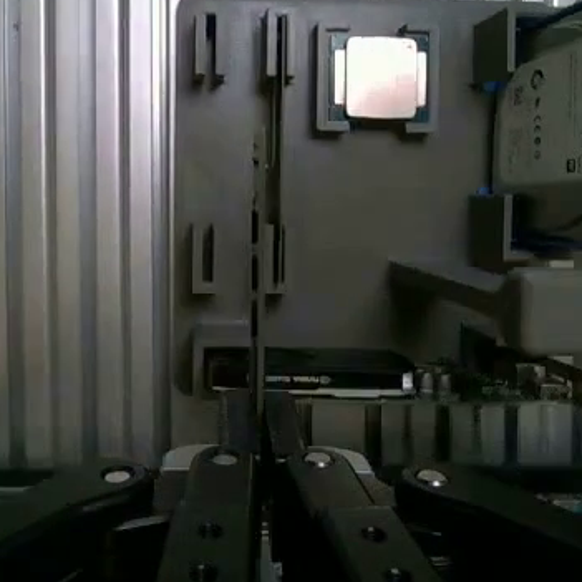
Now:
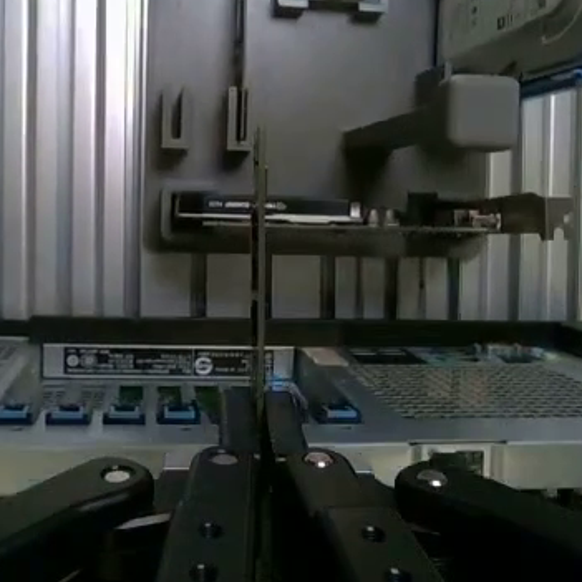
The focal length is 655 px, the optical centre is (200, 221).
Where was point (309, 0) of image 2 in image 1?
[350, 122]
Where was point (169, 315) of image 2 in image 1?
hidden
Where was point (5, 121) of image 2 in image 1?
[24, 256]
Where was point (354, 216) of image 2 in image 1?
[406, 388]
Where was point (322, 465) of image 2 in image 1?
on the gripper
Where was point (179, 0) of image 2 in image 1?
[208, 128]
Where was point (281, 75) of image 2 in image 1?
[320, 201]
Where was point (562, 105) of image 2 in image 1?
out of view
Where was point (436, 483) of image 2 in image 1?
on the gripper
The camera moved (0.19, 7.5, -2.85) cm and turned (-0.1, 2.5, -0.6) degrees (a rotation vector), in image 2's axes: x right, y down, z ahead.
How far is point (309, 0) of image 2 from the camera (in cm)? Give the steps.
In image 1: (350, 122)
Lens distortion: small
With the camera's turn undone = (350, 122) rotated by (0.1, -2.5, 0.6) degrees = (321, 123)
Disparity in y = 123 - 0 = 123 px
Pixels from centre = 123 - 221 = -98 px
Depth = (focal length × move down - pixels from centre × move ahead) / disparity = (655 × 7.5 - (-98) × (-2.85)) / 123 = (4912.5 - 279.3) / 123 = 4633.2 / 123 = 37.7 cm
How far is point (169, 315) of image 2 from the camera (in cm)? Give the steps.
In image 1: hidden, so can't triangulate
Depth by eye ≈ 38.8 cm
